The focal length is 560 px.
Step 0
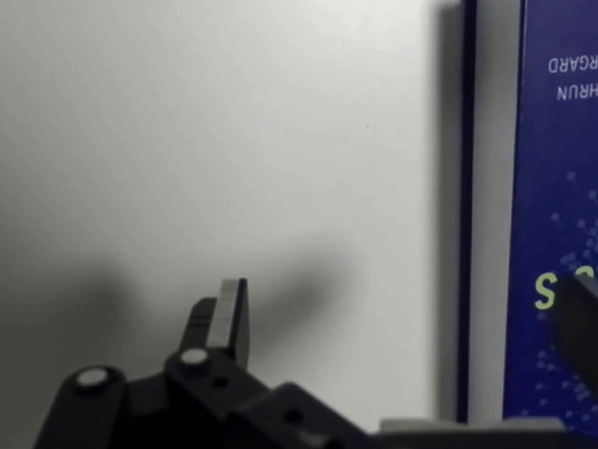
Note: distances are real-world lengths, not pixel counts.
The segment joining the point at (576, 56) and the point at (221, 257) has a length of 6 inches.
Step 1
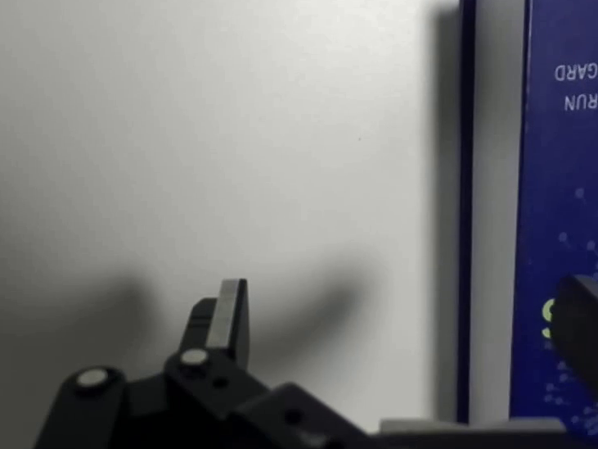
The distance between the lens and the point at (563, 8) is 7 inches.
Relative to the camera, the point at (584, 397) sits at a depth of 9 inches.
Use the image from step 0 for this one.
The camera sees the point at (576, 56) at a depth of 8 inches.
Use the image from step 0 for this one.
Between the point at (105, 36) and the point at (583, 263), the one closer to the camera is the point at (105, 36).
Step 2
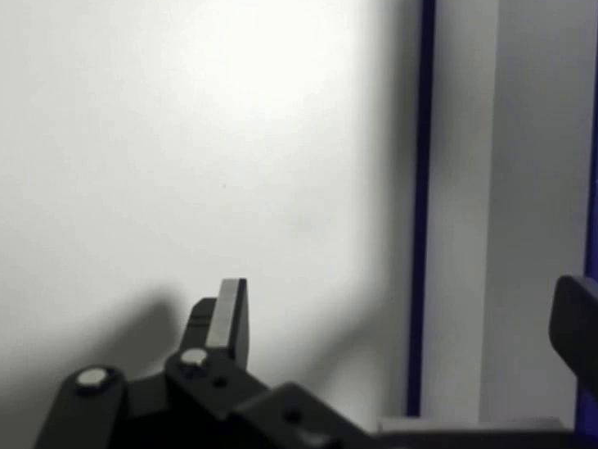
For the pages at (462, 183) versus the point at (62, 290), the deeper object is the pages at (462, 183).
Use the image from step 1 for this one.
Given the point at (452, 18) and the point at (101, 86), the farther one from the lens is the point at (452, 18).
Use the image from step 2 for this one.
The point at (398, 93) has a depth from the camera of 8 inches.
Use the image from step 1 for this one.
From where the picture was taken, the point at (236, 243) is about 8 inches away.
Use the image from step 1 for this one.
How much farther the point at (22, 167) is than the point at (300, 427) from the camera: 4 inches.
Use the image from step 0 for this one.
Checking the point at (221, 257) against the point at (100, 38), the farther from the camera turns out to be the point at (221, 257).
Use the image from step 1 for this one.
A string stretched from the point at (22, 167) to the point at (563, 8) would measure 7 inches.
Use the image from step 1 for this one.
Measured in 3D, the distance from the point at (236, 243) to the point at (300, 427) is 5 inches.
